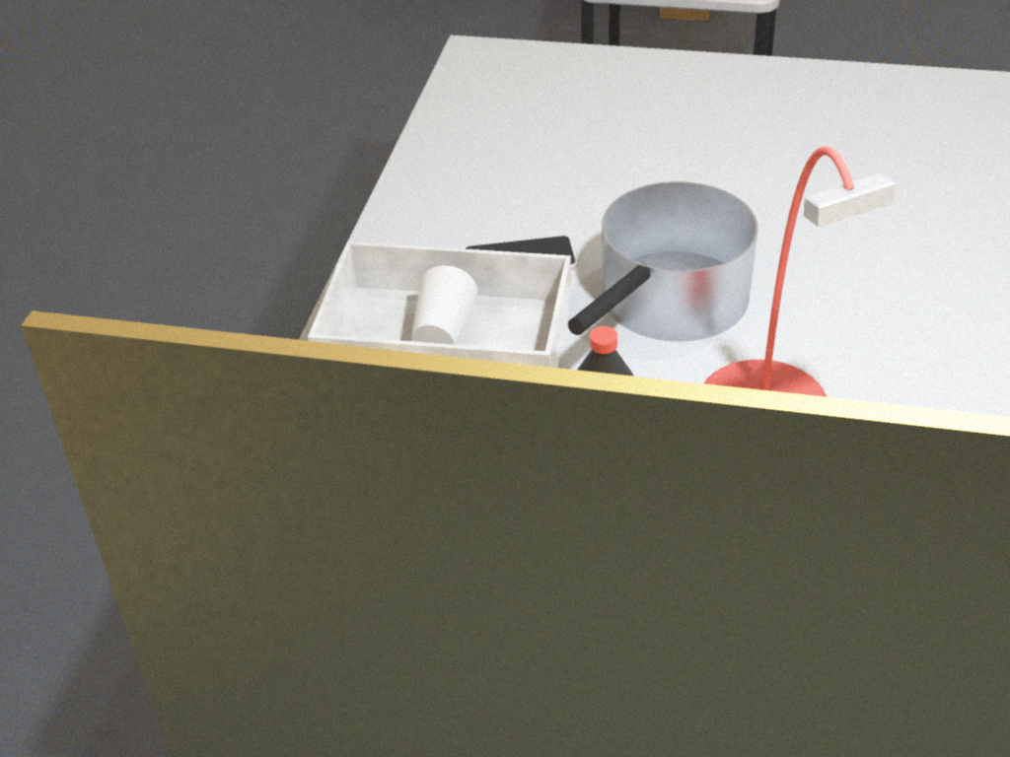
> How far off is the pot near (675, 242) from whoever took this picture?
195 centimeters
> How far from the camera would you say the cup near (443, 305) is?
178 centimeters
> What depth does the camera see the spot at pixel (776, 748) at?
135 centimeters
